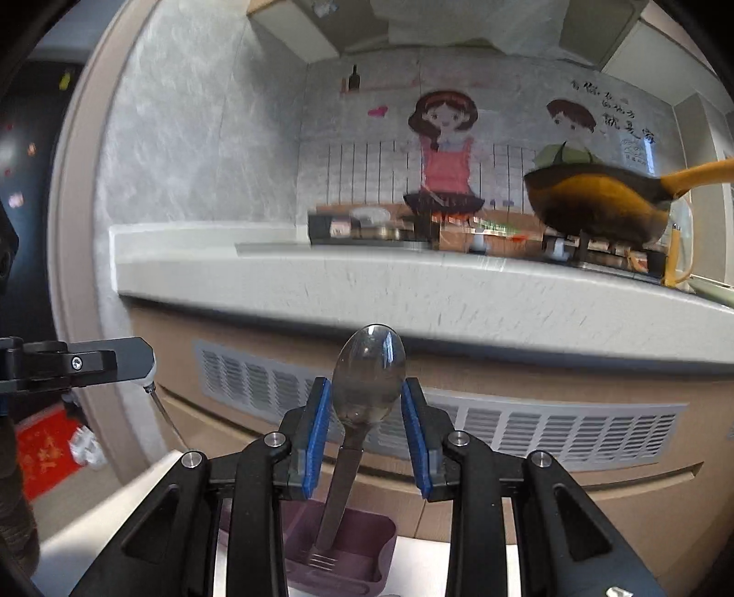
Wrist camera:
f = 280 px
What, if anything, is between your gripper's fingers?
A spoon is between the gripper's fingers.
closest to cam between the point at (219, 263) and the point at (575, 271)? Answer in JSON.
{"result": "point at (575, 271)"}
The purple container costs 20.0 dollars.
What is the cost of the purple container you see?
The purple container costs 20.0 dollars.
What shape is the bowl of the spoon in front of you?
Oval.
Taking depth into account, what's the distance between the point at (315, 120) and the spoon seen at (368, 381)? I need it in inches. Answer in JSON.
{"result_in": 36.1}
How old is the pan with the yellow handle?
Can't tell from the photo.
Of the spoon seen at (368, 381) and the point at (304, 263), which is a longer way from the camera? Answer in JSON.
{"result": "point at (304, 263)"}
